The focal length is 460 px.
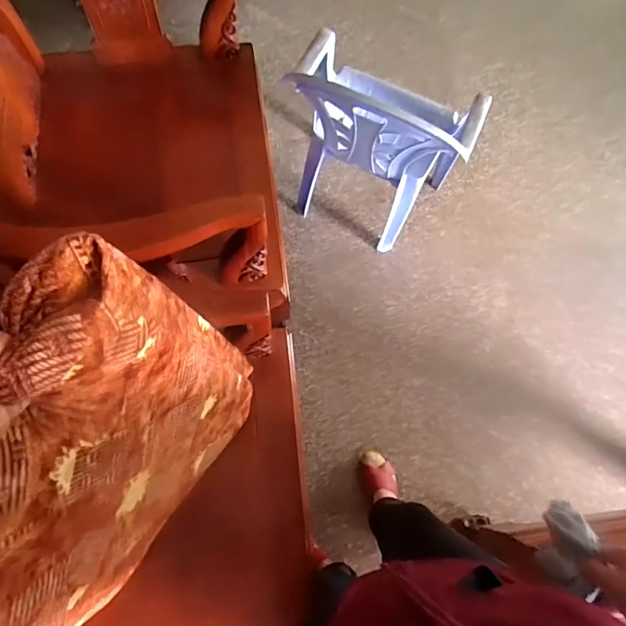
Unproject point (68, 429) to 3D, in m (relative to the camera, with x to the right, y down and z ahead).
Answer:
(-0.224, 0.107, 0.422)

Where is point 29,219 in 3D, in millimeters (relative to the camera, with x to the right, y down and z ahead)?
(-578, -190, 936)

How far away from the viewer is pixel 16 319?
367mm

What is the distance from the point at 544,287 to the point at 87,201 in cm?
125.1

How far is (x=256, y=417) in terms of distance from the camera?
875mm

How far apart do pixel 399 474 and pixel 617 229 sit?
42.39 inches

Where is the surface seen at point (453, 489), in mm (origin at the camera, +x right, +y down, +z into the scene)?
(383, 480, 1254)

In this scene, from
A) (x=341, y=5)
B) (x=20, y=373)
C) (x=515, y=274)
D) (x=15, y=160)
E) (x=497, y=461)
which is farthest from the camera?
(x=341, y=5)

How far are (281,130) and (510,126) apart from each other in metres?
0.755

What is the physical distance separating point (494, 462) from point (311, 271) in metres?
0.737

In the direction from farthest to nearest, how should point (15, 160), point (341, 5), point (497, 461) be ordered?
1. point (341, 5)
2. point (497, 461)
3. point (15, 160)

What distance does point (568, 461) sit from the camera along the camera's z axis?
4.075 feet

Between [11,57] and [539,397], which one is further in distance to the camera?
[539,397]

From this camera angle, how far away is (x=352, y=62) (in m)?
1.526

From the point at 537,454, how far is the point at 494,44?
137.5 centimetres

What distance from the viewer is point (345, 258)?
1.389 metres

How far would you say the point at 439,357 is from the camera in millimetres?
1329

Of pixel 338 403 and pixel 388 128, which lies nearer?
pixel 388 128

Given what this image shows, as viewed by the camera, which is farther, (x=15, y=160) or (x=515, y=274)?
(x=515, y=274)

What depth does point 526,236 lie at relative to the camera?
1418 mm

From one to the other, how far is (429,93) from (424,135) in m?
0.748

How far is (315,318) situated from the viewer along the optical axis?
1.314m

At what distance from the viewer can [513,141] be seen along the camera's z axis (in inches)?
59.49
